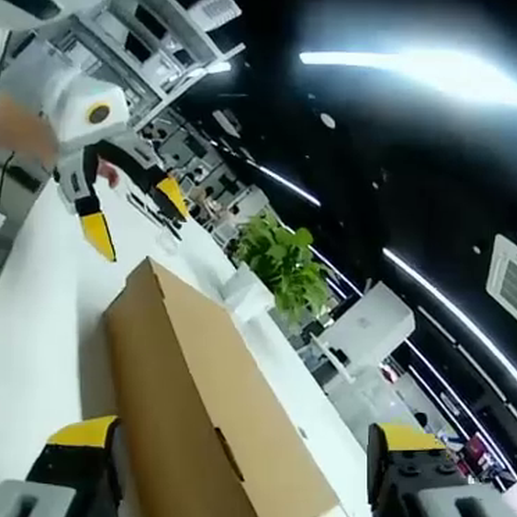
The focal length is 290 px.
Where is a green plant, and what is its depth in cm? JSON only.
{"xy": [275, 253], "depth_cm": 81.9}
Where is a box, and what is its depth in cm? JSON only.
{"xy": [230, 480], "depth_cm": 15.2}
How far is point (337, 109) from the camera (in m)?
2.57
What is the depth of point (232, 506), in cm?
14.2
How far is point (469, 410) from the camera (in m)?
4.07
